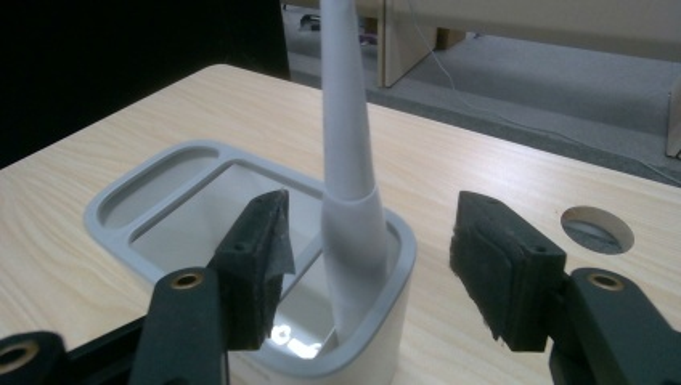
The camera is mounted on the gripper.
Q1. What's the distance to the slim handle from the camera position in centimeters? Format: JSON
A1. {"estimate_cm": 9.1}

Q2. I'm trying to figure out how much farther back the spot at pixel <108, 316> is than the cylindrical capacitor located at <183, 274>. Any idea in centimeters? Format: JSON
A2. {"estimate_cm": null}

Q3. Depth of the spot at pixel <252, 353> from the viewer in centimeters? Format: JSON
A3. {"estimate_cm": 10.4}

Q4. What is the distance between the spot at pixel <273, 366> and the spot at pixel <562, 246>, measured point to point in centimeters? Format: JSON
A4. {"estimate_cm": 24.8}

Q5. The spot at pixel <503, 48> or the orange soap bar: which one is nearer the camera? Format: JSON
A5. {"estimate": null}

